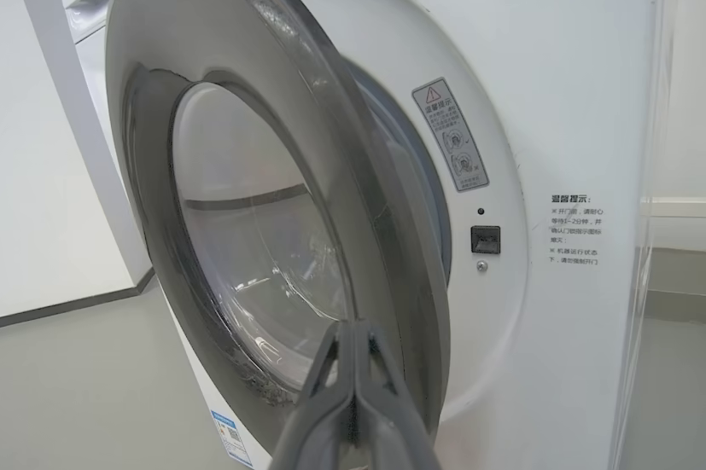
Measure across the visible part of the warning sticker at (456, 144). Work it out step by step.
True size ≈ 8.6 cm
Edges: (427, 84), (477, 188)
Apparent size = √((477 − 427)² + (188 − 84)²) = 115 px
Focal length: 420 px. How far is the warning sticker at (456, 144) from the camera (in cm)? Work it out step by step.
Depth = focal length × true size ÷ apparent size = 420 × 8.6 ÷ 115 = 31.4 cm
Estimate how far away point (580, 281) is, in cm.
29.0
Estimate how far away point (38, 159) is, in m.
1.25
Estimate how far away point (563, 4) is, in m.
0.24
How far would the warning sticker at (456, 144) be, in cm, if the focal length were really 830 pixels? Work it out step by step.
Depth = focal length × true size ÷ apparent size = 830 × 8.6 ÷ 115 = 62.1 cm
